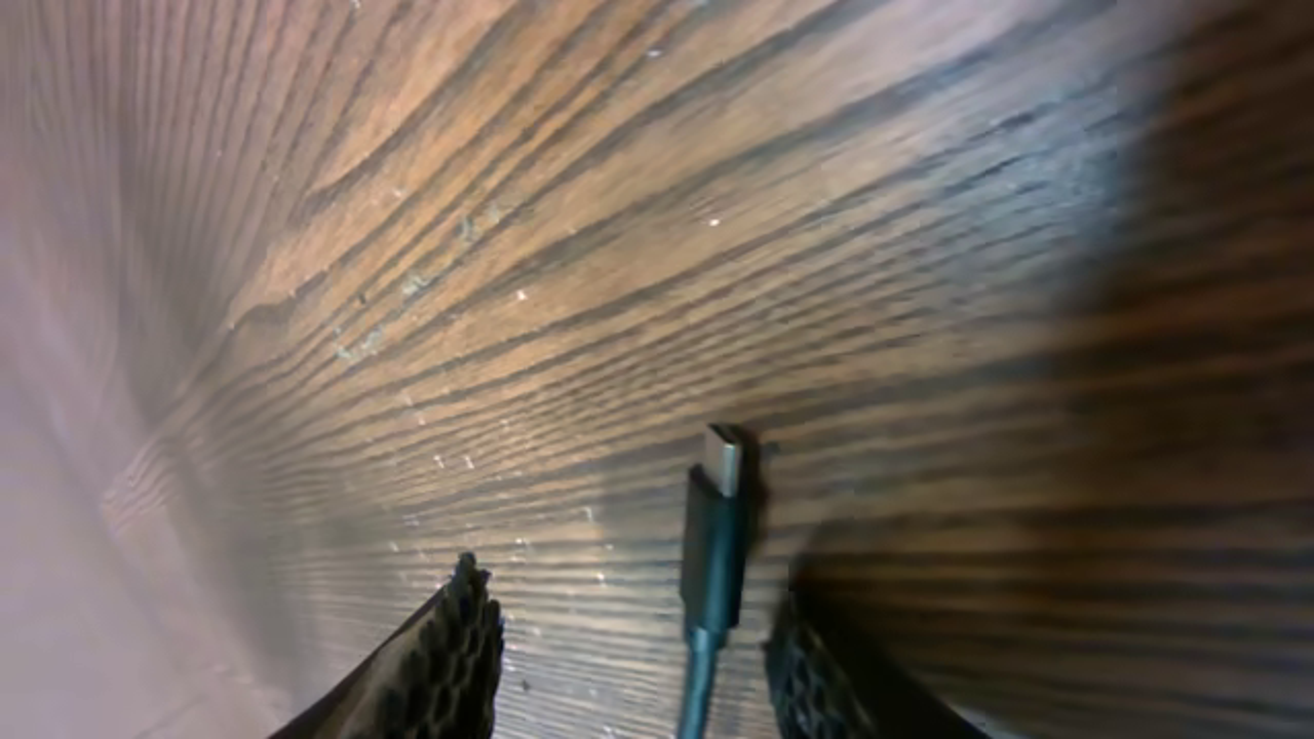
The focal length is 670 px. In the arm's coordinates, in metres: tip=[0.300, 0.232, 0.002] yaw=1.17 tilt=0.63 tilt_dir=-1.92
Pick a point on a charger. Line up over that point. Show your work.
Charger: at (715, 538)
Where the gripper would land: (676, 584)
Gap right in the image ≈ 0.006 m
Gap up in the image ≈ 0.010 m
Image right, in the arm's axes = (cos(yaw), sin(yaw)) = (cos(1.17), sin(1.17)) = (0.390, 0.921)
Image up, in the arm's axes = (-sin(yaw), cos(yaw)) = (-0.921, 0.390)
Move = gap right × image right + gap up × image up = 0.006 × (0.390, 0.921) + 0.010 × (-0.921, 0.390) = (-0.007, 0.009) m
Goal = tip + move = (0.300, 0.232) + (-0.007, 0.009) = (0.293, 0.241) m
Distance to move = √((-0.007)² + 0.009²) = 0.011 m
Already lined up (within 0.02 m)? 0.011 < 0.02, so yes
